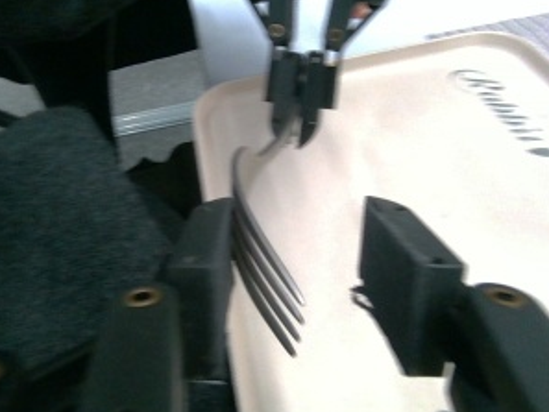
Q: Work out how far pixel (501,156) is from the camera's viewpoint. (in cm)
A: Approx. 26.1 centimetres.
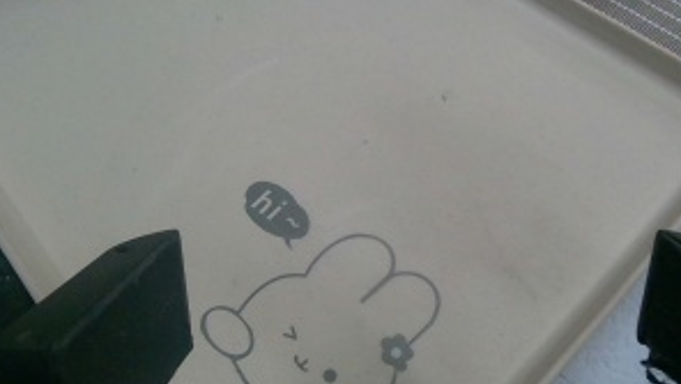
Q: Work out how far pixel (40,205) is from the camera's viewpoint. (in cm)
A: Approx. 20.6 centimetres.
